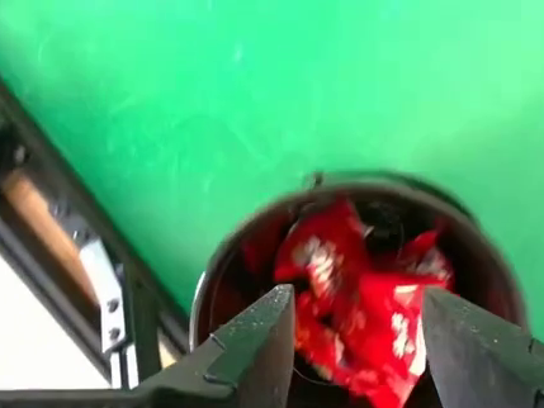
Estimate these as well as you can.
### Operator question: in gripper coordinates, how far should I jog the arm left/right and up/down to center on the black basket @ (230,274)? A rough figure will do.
Go 0.05 metres left and 0.03 metres down.

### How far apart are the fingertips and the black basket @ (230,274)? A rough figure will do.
It measures 0.10 metres.

